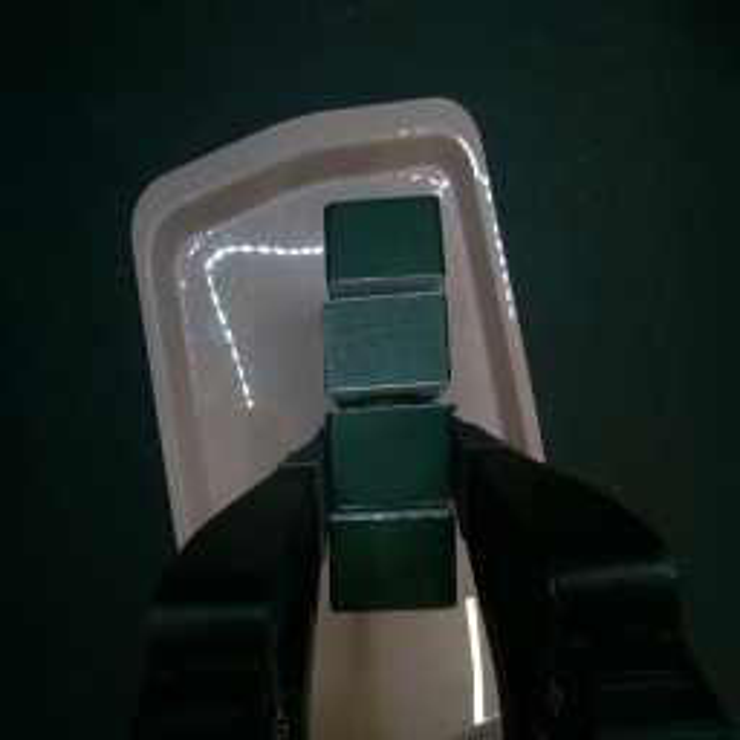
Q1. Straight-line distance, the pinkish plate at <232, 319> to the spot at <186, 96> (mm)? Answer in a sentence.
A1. The distance from the pinkish plate at <232, 319> to the spot at <186, 96> is 78 mm.

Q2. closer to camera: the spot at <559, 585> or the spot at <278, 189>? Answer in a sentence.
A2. Looking at the spot at <559, 585> and the spot at <278, 189>, the camera sits closer to the spot at <559, 585>.

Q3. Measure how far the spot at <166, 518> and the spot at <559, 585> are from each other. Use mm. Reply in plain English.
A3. Straight-line distance, the spot at <166, 518> to the spot at <559, 585>: 171 mm.

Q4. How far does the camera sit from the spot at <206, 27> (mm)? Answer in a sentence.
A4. The z-distance from the camera to the spot at <206, 27> is 202 mm.

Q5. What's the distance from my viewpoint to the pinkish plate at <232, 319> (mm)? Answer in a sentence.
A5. In this image, the depth of the pinkish plate at <232, 319> is roughly 197 mm.

